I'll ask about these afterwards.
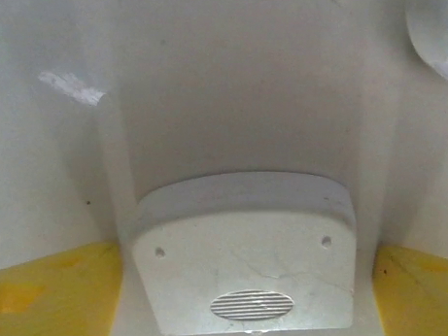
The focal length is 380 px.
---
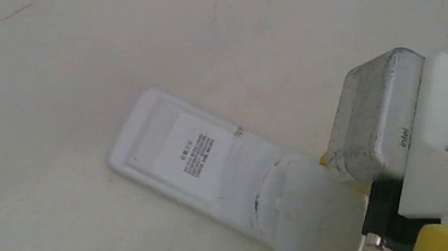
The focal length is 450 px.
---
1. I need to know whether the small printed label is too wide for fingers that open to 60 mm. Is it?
nope
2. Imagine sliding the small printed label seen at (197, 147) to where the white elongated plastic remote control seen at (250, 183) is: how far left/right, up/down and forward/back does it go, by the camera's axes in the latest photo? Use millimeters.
30 to the right; 19 down; 8 back
